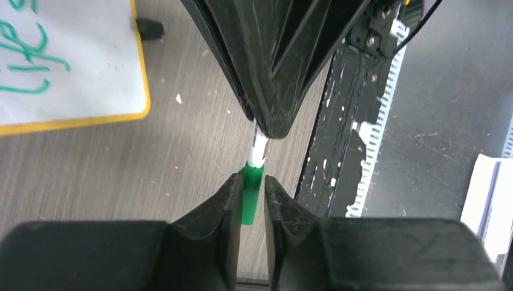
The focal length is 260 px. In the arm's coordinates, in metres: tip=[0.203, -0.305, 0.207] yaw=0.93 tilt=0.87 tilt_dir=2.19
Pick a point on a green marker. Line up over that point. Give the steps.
Green marker: at (253, 168)
Where the gripper would land: (251, 178)
Gap right in the image ≈ -0.001 m
Gap up in the image ≈ 0.007 m
Image right, in the arm's axes = (cos(yaw), sin(yaw)) = (cos(0.93), sin(0.93)) = (0.598, 0.802)
Image up, in the arm's axes = (-sin(yaw), cos(yaw)) = (-0.802, 0.598)
Move = gap right * image right + gap up * image up = -0.001 * (0.598, 0.802) + 0.007 * (-0.802, 0.598) = (-0.006, 0.003) m
Target = tip + move = (0.203, -0.305) + (-0.006, 0.003) = (0.197, -0.302) m
Length of the move = sqrt((-0.006)^2 + 0.003^2) = 0.007 m
Lined up before moving (within 0.02 m)? 0.007 < 0.02, so yes
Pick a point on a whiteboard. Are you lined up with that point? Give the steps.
Whiteboard: at (74, 82)
Where the gripper would land: (251, 178)
Gap right in the image ≈ -0.113 m
Gap up in the image ≈ 0.065 m
Image right, in the arm's axes = (cos(yaw), sin(yaw)) = (cos(0.93), sin(0.93)) = (0.598, 0.802)
Image up, in the arm's axes = (-sin(yaw), cos(yaw)) = (-0.802, 0.598)
Move = gap right * image right + gap up * image up = -0.113 * (0.598, 0.802) + 0.065 * (-0.802, 0.598) = (-0.120, -0.052) m
Target = tip + move = (0.203, -0.305) + (-0.120, -0.052) = (0.083, -0.357) m
Length of the move = sqrt((-0.120)^2 + (-0.052)^2) = 0.131 m
Lined up (within 0.02 m)? 0.131 >= 0.02, so no
